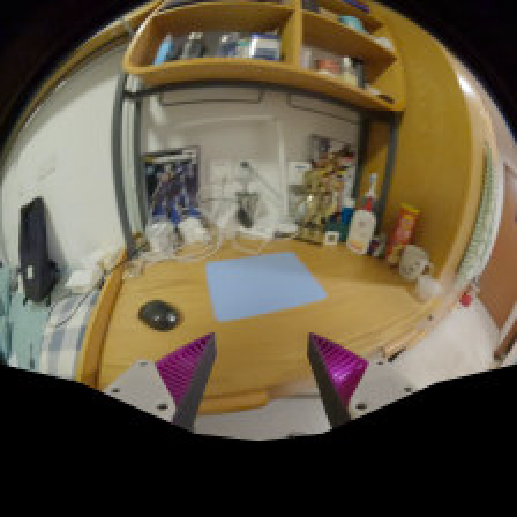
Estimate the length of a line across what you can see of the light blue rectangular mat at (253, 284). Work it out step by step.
Actual span ~ 26.4 cm
Opposite edges: (211, 292), (311, 275)
Span in pixels = sqrt((311 - 211)**2 + (292 - 275)**2) = 101 px
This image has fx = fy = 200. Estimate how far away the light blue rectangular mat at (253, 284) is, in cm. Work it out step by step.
Depth = focal length * actual span / span in pixels = 200 * 26.4 / 101 = 52.3 cm
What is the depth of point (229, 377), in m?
0.295
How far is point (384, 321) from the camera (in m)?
0.394
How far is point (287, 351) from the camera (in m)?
0.342
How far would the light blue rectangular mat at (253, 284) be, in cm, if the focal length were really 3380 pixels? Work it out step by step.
Depth = focal length * actual span / span in pixels = 3380 * 26.4 / 101 = 883.5 cm
